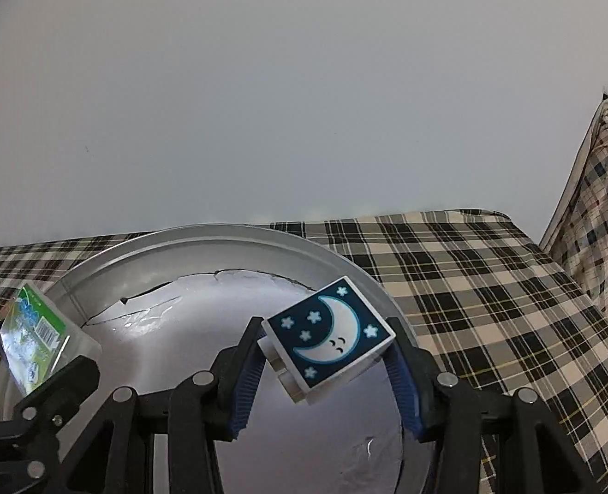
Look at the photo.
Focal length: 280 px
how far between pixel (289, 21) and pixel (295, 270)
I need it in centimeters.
It comes to 26.4 cm.
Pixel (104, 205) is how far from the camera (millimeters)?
It's roughly 333 mm from the lens.
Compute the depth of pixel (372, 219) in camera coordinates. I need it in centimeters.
Looks like 37.1 cm.
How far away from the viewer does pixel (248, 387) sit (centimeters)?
8.3 cm.
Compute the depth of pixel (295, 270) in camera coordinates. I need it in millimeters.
Roughly 237 mm from the viewpoint.
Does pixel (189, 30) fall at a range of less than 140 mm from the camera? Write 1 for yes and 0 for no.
0
